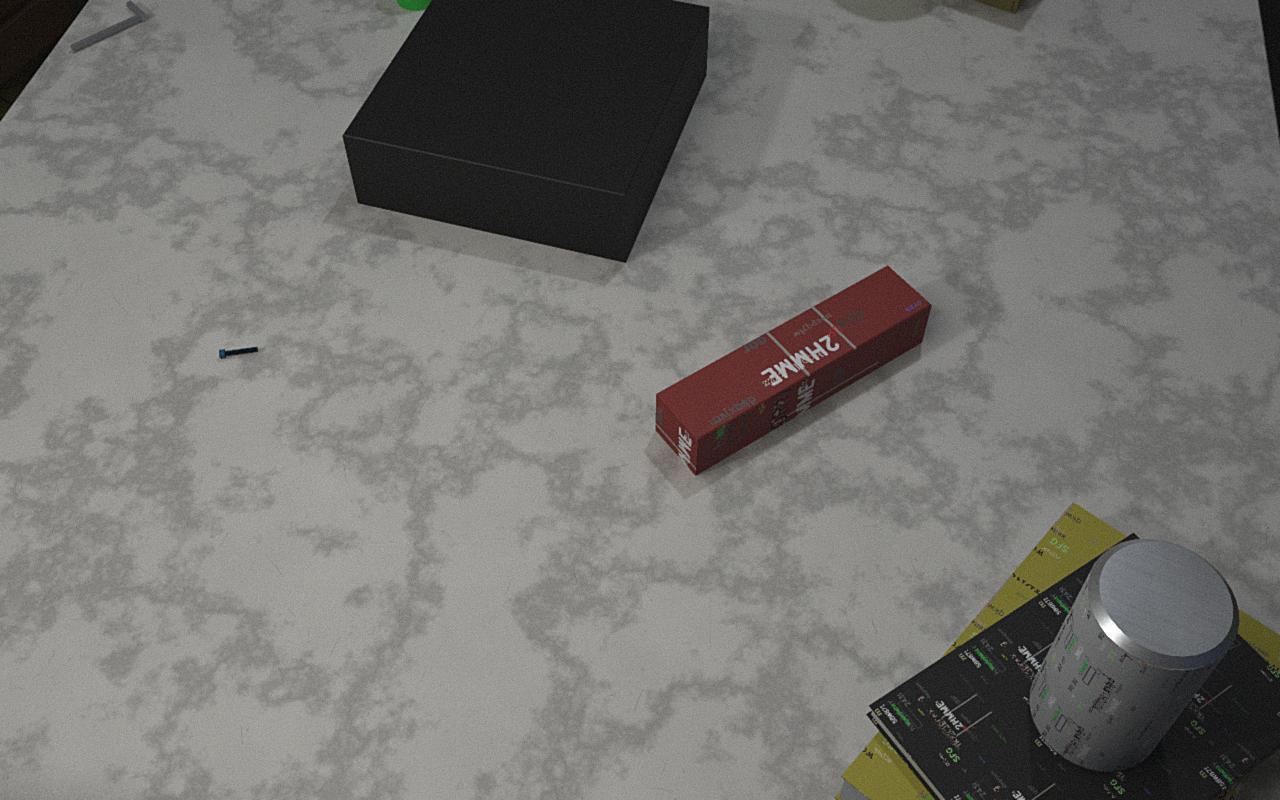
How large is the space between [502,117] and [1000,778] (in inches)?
21.59

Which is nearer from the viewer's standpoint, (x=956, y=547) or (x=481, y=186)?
(x=956, y=547)

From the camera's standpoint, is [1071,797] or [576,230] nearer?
[1071,797]

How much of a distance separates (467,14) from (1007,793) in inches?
26.62

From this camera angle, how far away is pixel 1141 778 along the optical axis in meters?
0.668

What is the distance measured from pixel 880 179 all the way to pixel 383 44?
42.2cm

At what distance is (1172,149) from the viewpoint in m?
1.015

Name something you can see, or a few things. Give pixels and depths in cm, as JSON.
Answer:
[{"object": "can", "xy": [1132, 653], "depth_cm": 58.0}, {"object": "hex key", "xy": [112, 29], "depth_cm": 109.7}]

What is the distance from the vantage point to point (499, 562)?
793 mm

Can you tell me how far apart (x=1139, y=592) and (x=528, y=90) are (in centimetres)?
56.3

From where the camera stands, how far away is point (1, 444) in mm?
846

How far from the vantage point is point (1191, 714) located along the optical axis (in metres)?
0.689

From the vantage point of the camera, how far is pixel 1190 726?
0.685 meters

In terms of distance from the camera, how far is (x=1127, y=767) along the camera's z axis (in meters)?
0.664

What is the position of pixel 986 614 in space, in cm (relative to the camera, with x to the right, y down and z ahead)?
(19.2, 11.9, 73.8)

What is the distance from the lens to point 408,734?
726mm

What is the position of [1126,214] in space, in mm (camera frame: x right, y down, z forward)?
(355, -135, 972)

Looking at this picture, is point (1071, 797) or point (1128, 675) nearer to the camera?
point (1128, 675)
